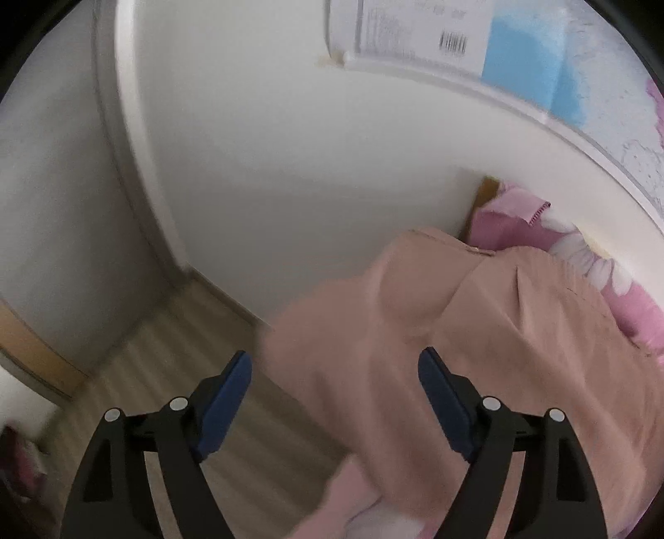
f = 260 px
3D distance between the spot at (x=368, y=139) and the spot at (x=274, y=226) - 30.1 centimeters
the white wall at (x=291, y=175)-the pale wood floor at (x=167, y=365) closer to camera - the white wall
lens-to-spot at (x=192, y=283) distance - 109.6 centimeters
lens-to-spot at (x=434, y=362) distance - 9.4 centimeters
viewer distance to the spot at (x=479, y=411) - 6.6 centimeters
estimated depth of the spot at (x=368, y=139) - 29.9 centimeters
viewer distance to the spot at (x=347, y=118) - 29.2 centimeters
